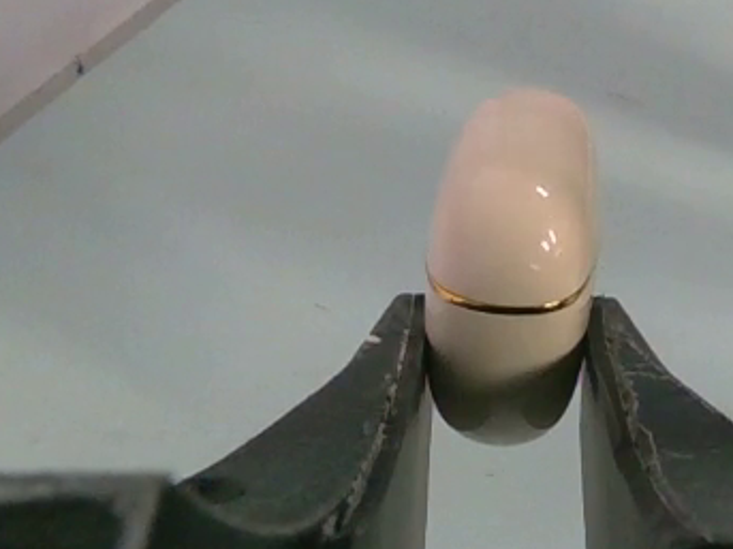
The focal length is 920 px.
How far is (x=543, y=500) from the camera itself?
1.377 ft

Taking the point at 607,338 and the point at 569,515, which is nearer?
the point at 607,338

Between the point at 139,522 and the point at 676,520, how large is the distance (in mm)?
38

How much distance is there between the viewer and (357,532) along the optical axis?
0.067m

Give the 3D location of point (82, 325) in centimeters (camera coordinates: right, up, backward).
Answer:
(-14.2, -2.5, -50.5)

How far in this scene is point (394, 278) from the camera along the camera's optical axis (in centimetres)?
50.3

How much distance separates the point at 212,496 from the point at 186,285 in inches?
17.59

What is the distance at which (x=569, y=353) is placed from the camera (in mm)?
122

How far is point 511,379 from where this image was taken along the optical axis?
0.394 feet

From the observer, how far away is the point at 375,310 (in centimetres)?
49.2

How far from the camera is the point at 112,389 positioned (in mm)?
479

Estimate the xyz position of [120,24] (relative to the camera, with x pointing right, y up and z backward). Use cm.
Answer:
(-16.7, 17.5, -66.5)

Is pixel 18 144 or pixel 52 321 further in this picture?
pixel 18 144

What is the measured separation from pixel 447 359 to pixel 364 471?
0.043 m

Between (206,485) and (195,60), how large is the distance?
0.579m

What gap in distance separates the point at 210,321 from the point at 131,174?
0.123m

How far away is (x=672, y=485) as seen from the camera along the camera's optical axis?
0.240ft

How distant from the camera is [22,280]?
1.723 feet

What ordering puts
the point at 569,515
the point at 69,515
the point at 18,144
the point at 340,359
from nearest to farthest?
the point at 69,515, the point at 569,515, the point at 340,359, the point at 18,144

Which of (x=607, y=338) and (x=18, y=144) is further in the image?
(x=18, y=144)

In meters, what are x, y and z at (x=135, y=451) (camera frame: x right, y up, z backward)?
(-0.103, -0.081, -0.457)

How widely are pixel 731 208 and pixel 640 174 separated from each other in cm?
5.8

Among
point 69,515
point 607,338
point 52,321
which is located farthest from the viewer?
point 52,321
